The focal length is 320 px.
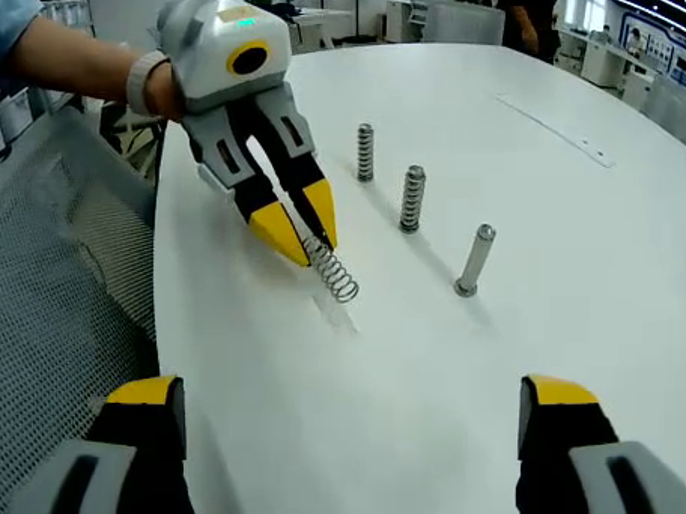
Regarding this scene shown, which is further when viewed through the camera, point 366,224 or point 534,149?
point 534,149

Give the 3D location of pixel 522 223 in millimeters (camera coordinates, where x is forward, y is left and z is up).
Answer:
(266, -170, 30)

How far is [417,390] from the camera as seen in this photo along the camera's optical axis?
6.92 inches

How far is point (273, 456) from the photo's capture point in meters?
0.152

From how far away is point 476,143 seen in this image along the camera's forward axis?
36.7 cm

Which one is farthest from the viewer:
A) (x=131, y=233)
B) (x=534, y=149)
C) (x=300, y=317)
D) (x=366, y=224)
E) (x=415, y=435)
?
(x=534, y=149)

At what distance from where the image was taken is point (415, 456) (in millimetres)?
149

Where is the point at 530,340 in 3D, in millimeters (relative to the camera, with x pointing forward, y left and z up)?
(189, -129, -61)

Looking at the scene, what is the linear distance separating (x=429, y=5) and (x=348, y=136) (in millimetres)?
1801

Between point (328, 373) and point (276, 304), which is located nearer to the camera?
point (328, 373)

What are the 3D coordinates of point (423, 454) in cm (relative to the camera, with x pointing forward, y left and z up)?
(14.9, -4.3, -11.2)

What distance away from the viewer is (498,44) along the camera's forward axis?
1298 millimetres

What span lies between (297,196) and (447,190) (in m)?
0.163

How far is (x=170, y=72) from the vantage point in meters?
0.187

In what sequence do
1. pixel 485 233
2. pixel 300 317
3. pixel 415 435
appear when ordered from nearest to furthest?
pixel 415 435, pixel 485 233, pixel 300 317

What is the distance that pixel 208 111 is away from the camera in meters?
0.188

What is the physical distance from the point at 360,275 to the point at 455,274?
0.073 m

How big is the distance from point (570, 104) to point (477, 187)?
0.490 meters

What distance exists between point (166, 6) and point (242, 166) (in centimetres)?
12.1

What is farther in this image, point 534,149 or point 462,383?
point 534,149

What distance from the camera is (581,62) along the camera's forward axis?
3465 mm

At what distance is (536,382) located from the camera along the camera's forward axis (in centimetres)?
9.5
